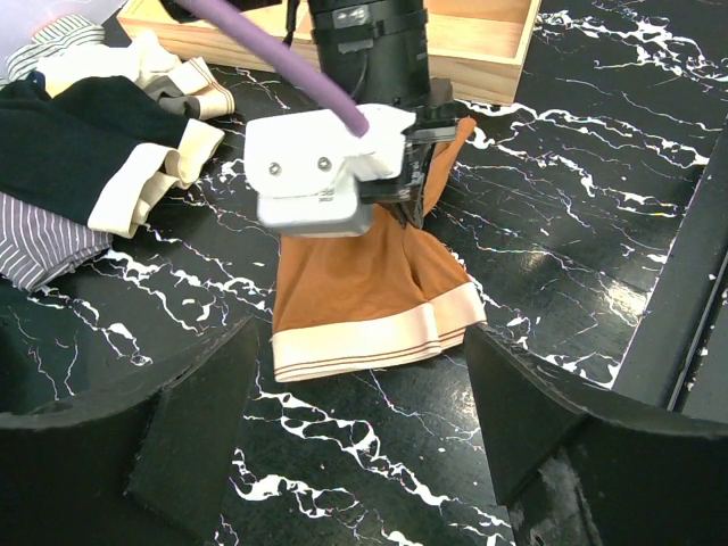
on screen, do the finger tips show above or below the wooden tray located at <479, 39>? below
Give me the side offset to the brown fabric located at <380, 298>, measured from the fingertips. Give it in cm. 1.3 right
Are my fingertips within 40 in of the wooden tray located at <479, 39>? yes
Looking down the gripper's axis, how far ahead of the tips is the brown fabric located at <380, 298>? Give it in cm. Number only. 12.8
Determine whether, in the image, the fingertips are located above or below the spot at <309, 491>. above
